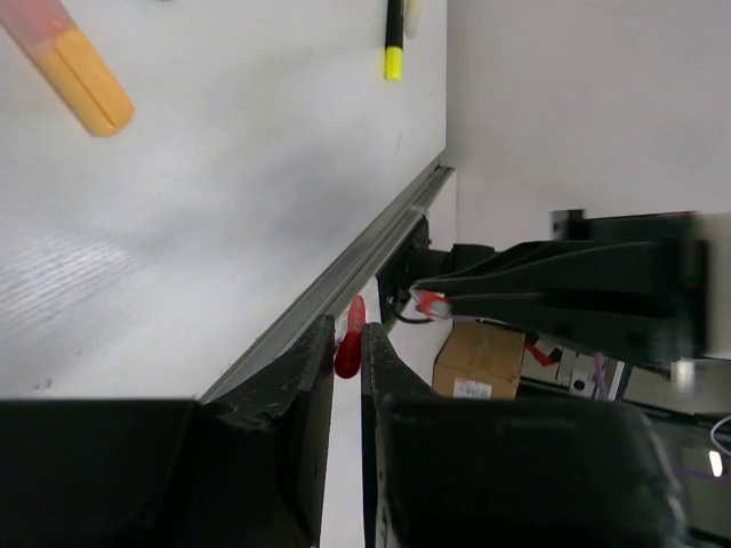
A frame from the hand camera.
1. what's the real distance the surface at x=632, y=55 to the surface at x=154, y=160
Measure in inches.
About 27.8 inches.
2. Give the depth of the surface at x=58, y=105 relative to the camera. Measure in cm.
About 19.8 centimeters.
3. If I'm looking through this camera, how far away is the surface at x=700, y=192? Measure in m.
About 0.704 meters.
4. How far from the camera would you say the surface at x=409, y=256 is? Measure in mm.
About 645 millimeters.
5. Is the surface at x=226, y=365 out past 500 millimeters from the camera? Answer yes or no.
No.
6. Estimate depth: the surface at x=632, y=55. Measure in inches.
About 25.8 inches.
